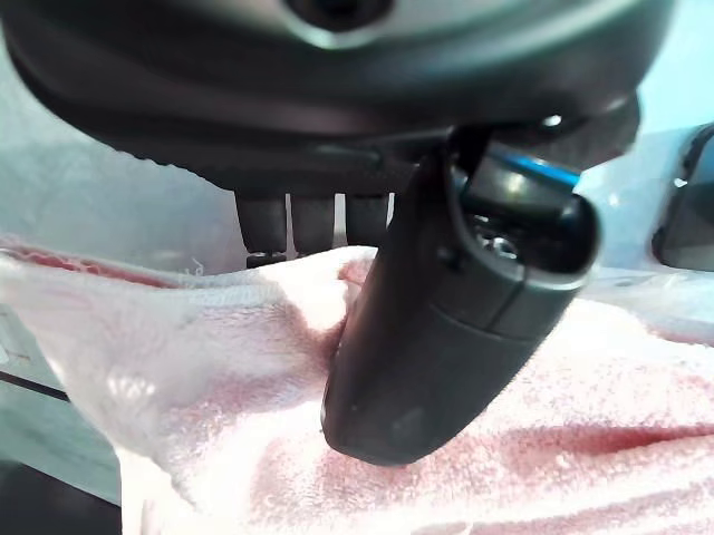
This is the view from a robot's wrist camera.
What depth does the camera see point column 518, row 360 at? Use millimetres. Answer in JSON.
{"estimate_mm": 63}
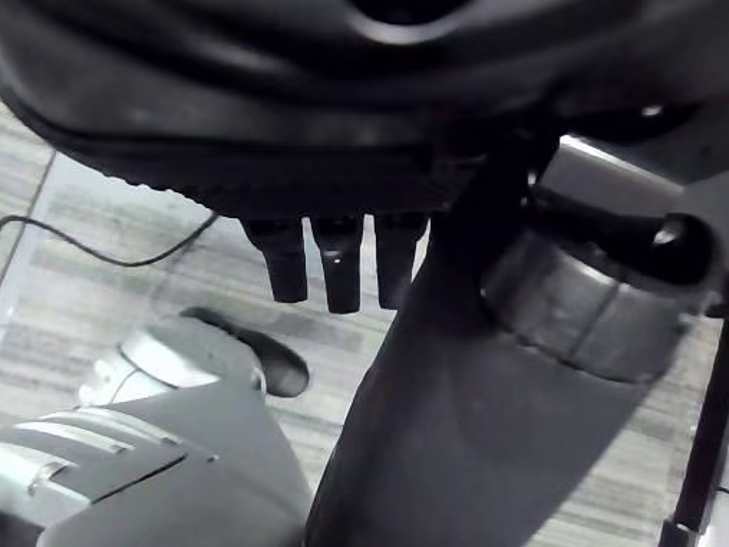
What depth does the camera see point column 178, row 167 at? Use millimetres. Answer in JSON.
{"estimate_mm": 73}
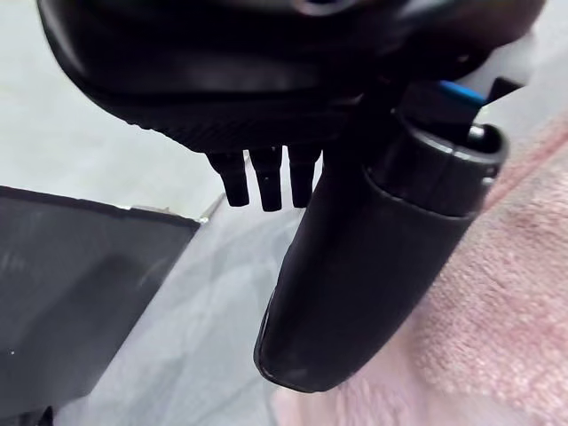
What depth does the camera see point column 207, row 360 at? Use millimetres. Answer in JSON.
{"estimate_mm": 247}
